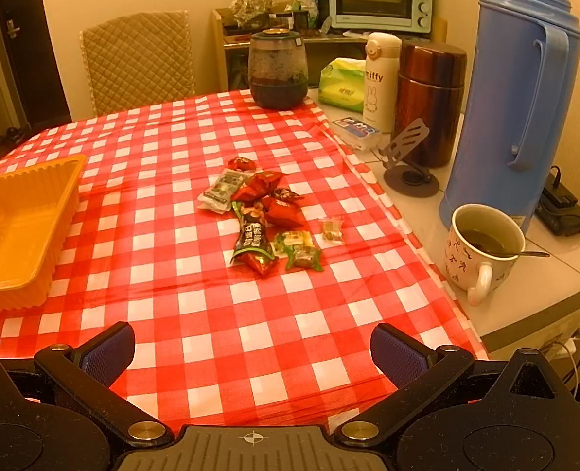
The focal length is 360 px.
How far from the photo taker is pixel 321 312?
0.358 meters

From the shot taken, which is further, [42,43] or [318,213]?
[42,43]

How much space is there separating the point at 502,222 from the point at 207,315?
1.127 feet

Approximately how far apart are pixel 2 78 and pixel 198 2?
7.941 ft

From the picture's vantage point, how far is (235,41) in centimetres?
115.4

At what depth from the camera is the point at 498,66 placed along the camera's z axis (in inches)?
12.02

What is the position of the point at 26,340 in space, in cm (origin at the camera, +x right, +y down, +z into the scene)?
(-28.7, 11.7, 31.1)

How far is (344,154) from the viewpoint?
22.90 inches

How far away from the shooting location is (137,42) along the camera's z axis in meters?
1.168

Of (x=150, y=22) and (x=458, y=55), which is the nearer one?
(x=458, y=55)

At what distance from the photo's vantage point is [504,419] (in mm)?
56

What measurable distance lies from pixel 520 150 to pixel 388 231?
19.6cm

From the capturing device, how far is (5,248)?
423 mm

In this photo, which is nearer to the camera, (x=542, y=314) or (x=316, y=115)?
(x=542, y=314)

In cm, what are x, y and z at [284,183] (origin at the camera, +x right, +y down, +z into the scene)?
(-0.7, -7.6, 53.2)

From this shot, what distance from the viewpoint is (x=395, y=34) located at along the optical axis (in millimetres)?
1291

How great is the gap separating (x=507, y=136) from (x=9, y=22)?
3.707 metres

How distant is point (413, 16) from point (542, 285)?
1308 mm

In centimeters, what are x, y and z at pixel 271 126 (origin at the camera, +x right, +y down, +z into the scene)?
(-3.4, -21.1, 68.2)

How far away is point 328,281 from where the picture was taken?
0.388 metres

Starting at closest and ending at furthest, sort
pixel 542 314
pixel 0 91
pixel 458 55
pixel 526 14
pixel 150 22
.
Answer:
pixel 526 14 → pixel 542 314 → pixel 458 55 → pixel 150 22 → pixel 0 91

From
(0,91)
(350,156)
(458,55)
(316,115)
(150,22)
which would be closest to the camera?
(458,55)

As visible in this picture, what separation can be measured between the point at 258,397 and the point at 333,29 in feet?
4.481
